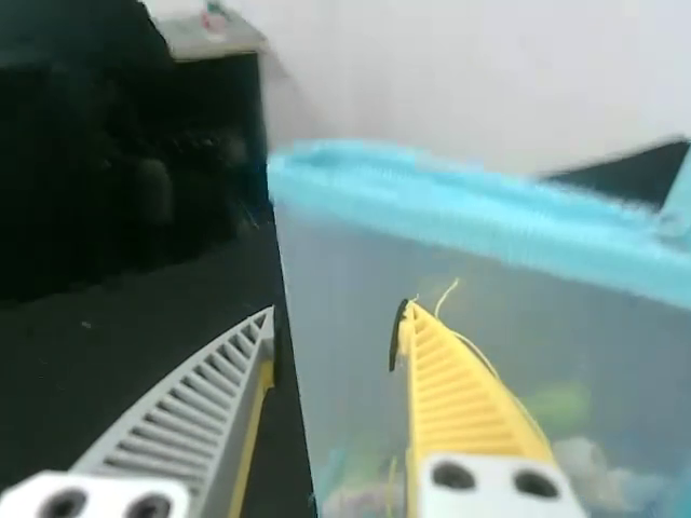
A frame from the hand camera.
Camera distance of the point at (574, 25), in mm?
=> approx. 621 mm
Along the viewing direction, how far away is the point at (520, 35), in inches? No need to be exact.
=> approx. 27 in
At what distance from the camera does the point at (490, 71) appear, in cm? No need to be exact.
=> approx. 77 cm
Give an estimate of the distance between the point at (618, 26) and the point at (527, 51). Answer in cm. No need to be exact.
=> approx. 14 cm
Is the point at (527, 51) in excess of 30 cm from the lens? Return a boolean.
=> true
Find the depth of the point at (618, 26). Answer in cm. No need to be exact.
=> approx. 57 cm
